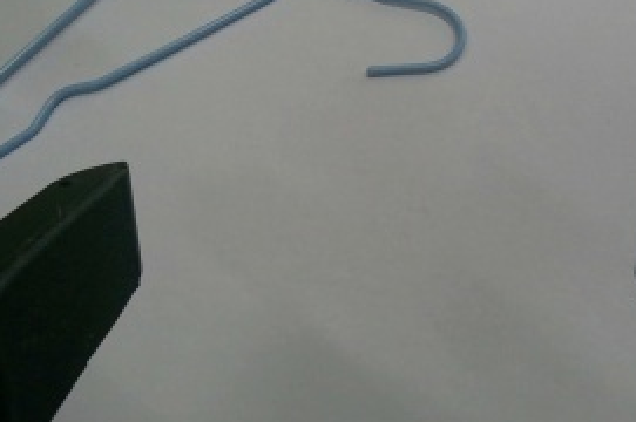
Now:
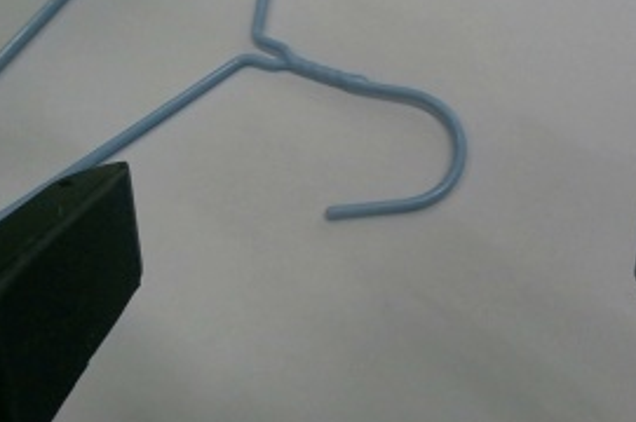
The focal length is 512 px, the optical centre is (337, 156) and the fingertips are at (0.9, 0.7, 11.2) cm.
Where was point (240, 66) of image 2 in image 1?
out of view
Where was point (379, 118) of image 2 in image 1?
[403, 17]
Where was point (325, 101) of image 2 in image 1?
[364, 7]
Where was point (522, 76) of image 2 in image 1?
out of view
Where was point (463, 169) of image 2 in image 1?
[465, 48]
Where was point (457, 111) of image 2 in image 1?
[460, 15]
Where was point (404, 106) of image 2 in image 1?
[421, 12]
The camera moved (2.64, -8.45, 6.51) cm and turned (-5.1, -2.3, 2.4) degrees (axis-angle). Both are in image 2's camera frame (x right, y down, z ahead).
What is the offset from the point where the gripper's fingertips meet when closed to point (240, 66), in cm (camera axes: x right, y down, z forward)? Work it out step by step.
Same point in image 1: out of view, so can't triangulate
Depth by eye ≈ 21.4 cm
Right of the camera = (x - centre x) × depth / focal length = (240 - 337) × 21.4 / 512 = -4.1 cm
Down from the camera = (y - centre y) × depth / focal length = (66 - 156) × 21.4 / 512 = -3.8 cm
Offset = (right, down, depth) - fingertips = (-4.1, -3.8, 21.4) - (0.9, 0.7, 11.2) = (-5.0, -4.5, 10.2) cm
Between the fingers? no
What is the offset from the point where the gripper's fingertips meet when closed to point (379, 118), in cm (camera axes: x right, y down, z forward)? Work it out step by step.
Same point in image 1: (403, 17)
Lens distortion: small
Without the rotation = (403, 17) rotated by (5.1, 2.3, -2.4) degrees = (419, -37)
Parallax in y = -37 - 118 = -155 px
Pixels from centre = -37 - 156 = -193 px
Depth = (focal length × move down - pixels from centre × move ahead) / parallax = (512 × (-8.45) - (-193) × 6.51) / (-155) = (-4326.4 - (-1256.43)) / (-155) = -3069.97 / (-155) = 19.8 cm
Right of the camera = (x - centre x) × depth / focal length = (379 - 337) × 19.8 / 512 = 1.6 cm
Down from the camera = (y - centre y) × depth / focal length = (118 - 156) × 19.8 / 512 = -1.5 cm
Offset = (right, down, depth) - fingertips = (1.6, -1.5, 19.8) - (0.9, 0.7, 11.2) = (0.7, -2.2, 8.6) cm
Between the fingers? no
